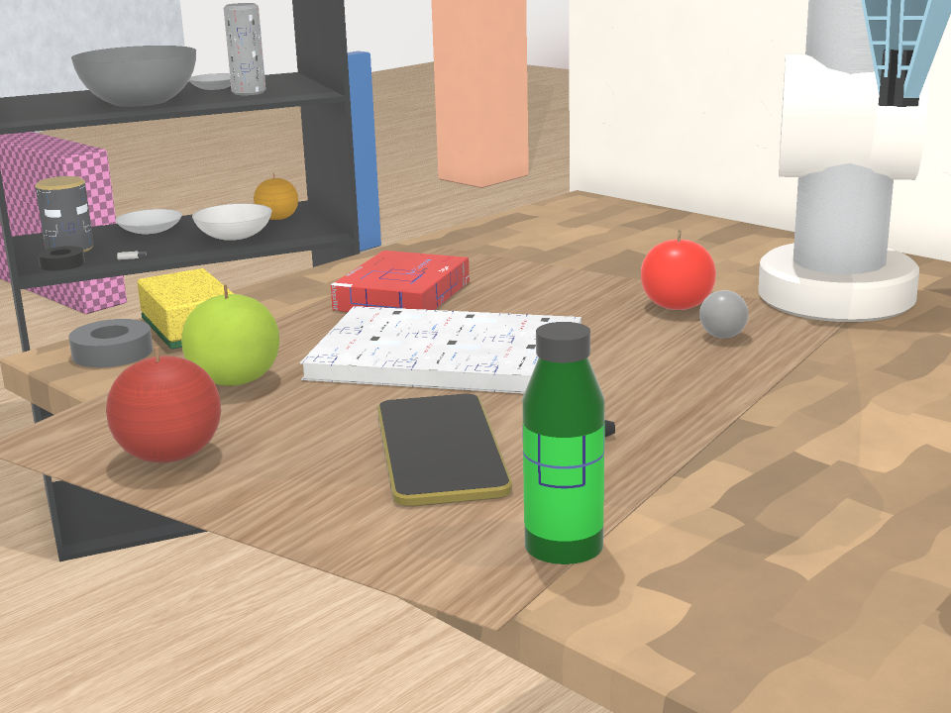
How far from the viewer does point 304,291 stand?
1213 millimetres

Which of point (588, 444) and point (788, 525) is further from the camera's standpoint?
point (788, 525)

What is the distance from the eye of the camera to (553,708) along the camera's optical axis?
162.6 centimetres

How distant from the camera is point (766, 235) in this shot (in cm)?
134.8

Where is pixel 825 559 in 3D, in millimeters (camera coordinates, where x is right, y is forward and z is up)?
(199, 726, -115)

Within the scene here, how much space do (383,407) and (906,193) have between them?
62.4 centimetres

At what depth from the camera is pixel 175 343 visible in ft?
3.518

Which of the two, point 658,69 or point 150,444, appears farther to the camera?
point 658,69

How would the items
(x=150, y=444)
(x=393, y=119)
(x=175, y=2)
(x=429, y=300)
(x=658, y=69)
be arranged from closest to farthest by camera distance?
(x=150, y=444), (x=429, y=300), (x=658, y=69), (x=393, y=119), (x=175, y=2)

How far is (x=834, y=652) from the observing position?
641 mm

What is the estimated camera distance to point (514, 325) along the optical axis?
41.79 inches

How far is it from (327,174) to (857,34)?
1204 millimetres

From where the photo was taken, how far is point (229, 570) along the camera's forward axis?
1.969 meters

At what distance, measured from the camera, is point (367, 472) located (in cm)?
84.4

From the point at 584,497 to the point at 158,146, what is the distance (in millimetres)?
4624

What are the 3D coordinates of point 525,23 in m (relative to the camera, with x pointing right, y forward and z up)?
(0.165, 4.204, 1.099)

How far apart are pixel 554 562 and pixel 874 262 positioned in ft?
1.702
